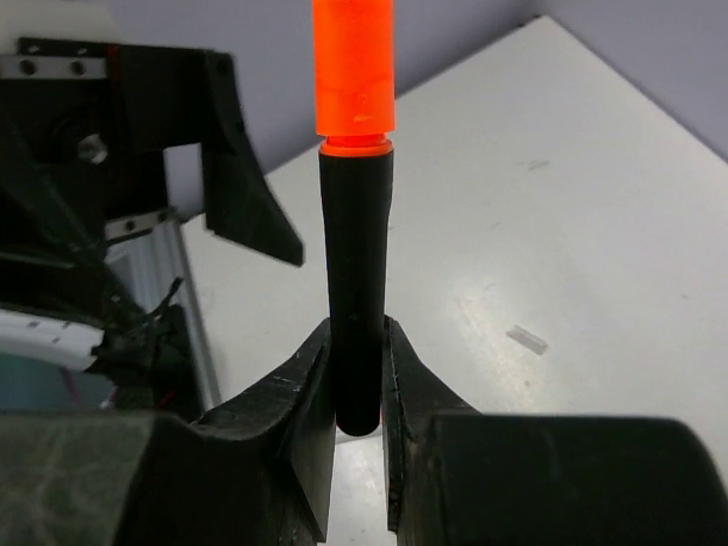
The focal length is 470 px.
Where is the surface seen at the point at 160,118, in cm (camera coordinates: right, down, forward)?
(-10.5, -7.9, 24.2)

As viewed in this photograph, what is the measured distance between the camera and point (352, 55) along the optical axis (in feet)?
0.294

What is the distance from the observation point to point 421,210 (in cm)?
66.0

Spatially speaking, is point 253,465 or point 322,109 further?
point 322,109

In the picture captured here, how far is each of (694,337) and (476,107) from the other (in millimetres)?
432

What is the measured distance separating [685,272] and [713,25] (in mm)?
260

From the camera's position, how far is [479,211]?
628 millimetres

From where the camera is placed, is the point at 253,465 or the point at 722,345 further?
the point at 722,345

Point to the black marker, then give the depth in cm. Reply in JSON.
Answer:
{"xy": [355, 273], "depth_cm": 10.8}

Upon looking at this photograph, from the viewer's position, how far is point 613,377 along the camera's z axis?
487 millimetres

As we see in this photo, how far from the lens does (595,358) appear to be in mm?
501

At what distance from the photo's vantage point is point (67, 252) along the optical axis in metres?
0.179

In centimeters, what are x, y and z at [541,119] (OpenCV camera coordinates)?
(25.4, -21.9, 66.0)

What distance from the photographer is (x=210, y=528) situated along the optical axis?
45 mm

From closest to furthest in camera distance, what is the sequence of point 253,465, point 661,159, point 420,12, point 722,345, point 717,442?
1. point 253,465
2. point 717,442
3. point 722,345
4. point 661,159
5. point 420,12

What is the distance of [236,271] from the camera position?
0.727 m

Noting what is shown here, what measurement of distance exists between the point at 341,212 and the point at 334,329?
3.1 centimetres

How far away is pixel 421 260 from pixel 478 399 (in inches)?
7.73
